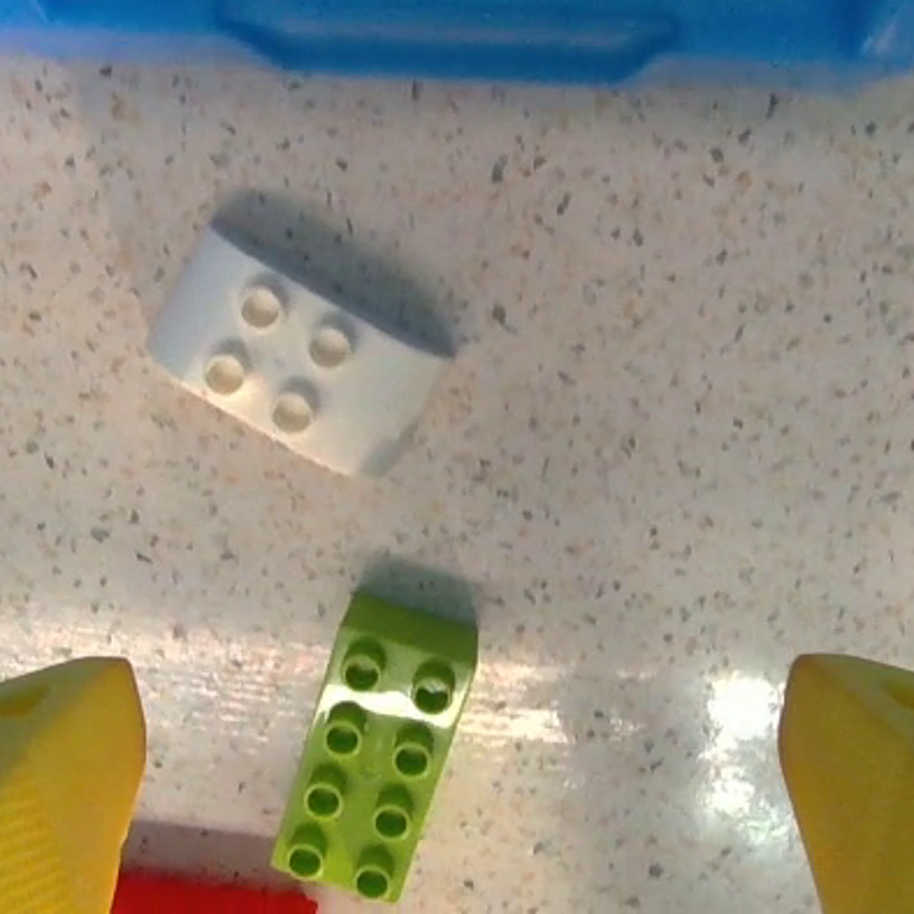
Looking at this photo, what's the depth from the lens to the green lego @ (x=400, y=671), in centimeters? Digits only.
19.9
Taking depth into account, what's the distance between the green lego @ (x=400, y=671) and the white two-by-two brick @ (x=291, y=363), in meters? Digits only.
0.072
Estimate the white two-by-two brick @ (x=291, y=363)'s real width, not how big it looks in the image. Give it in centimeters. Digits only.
3.1
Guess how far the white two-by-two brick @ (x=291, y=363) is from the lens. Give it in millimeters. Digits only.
190
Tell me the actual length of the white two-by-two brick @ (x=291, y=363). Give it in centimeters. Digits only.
6.0
